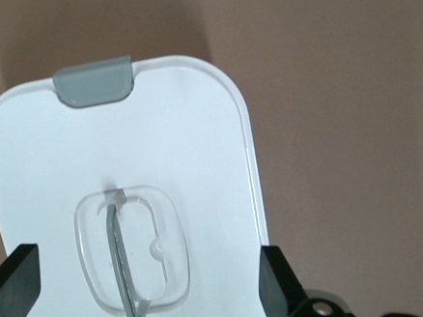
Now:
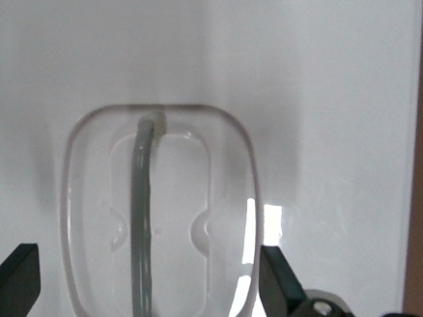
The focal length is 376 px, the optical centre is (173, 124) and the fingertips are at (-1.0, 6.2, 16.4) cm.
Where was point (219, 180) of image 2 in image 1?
[160, 221]
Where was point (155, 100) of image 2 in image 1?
[116, 187]
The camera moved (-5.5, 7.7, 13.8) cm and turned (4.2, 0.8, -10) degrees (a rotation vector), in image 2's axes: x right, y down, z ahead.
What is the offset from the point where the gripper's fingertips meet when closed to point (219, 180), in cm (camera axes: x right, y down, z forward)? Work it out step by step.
In image 1: (160, 221)
Lens distortion: small
Without the rotation = (160, 221) rotated by (-4.2, -0.8, 10) degrees = (135, 247)
Disparity in x = 135 - 219 = -84 px
Pixels from centre = 135 - 173 = -38 px
Depth = (focal length * move right - pixels from centre * move ahead) / disparity = (376 * (-5.5) - (-38) * 13.8) / (-84) = (-2068 - (-524.4)) / (-84) = -1543.6 / (-84) = 18.4 cm
Right of the camera = (x - centre x) * depth / focal length = (219 - 173) * 18.4 / 376 = 2.3 cm
Down from the camera = (y - centre y) * depth / focal length = (180 - 124) * 18.4 / 376 = 2.7 cm
From the fingertips = (right, down, depth) - fingertips = (2.3, 2.7, 18.4) - (-1.0, 6.2, 16.4) = (3.3, -3.5, 2.0) cm
Would the fingertips close on that exact spot? no
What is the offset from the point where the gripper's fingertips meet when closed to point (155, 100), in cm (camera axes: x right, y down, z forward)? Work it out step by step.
In image 1: (116, 187)
Lens distortion: small
Without the rotation = (116, 187) rotated by (-4.2, -0.8, 10) degrees = (97, 204)
Disparity in y = 204 - 100 = 104 px
Pixels from centre = 204 - 124 = 80 px
Depth = (focal length * move down - pixels from centre * move ahead) / disparity = (376 * 7.7 - 80 * 13.8) / 104 = (2895.2 - 1104) / 104 = 1791.2 / 104 = 17.2 cm
Right of the camera = (x - centre x) * depth / focal length = (155 - 173) * 17.2 / 376 = -0.8 cm
Down from the camera = (y - centre y) * depth / focal length = (100 - 124) * 17.2 / 376 = -1.1 cm
From the fingertips = (right, down, depth) - fingertips = (-0.8, -1.1, 17.2) - (-1.0, 6.2, 16.4) = (0.2, -7.3, 0.8) cm
Would the fingertips close on that exact spot? no
